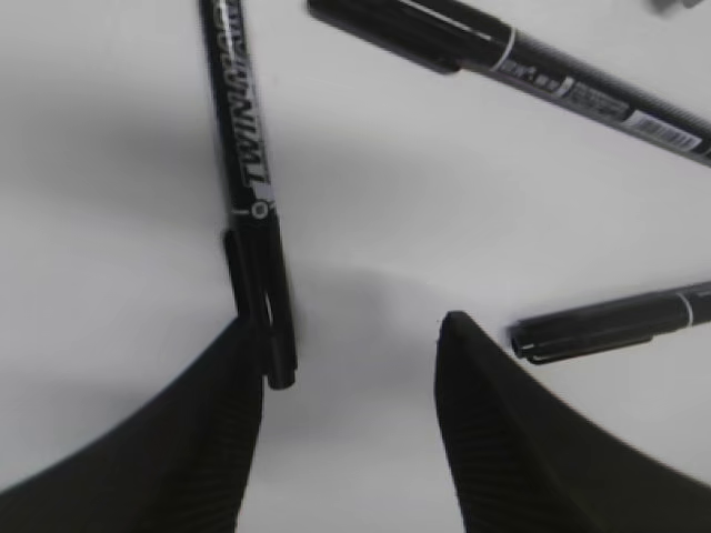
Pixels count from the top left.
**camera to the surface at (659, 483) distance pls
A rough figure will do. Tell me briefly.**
Roughly 64 millimeters from the viewpoint.

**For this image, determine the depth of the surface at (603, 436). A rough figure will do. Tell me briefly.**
76 millimeters.

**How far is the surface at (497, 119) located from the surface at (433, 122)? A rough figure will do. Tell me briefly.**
Roughly 16 millimeters.

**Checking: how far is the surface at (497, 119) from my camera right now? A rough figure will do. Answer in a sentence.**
The depth is 135 millimeters.

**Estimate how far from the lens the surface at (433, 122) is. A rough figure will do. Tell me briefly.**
Somewhere near 133 millimeters.

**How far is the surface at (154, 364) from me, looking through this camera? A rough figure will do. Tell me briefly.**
146 millimeters or so.

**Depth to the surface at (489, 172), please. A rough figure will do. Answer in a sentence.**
It's 139 millimeters away.

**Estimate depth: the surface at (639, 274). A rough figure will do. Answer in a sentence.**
The surface at (639, 274) sits about 154 millimeters away.

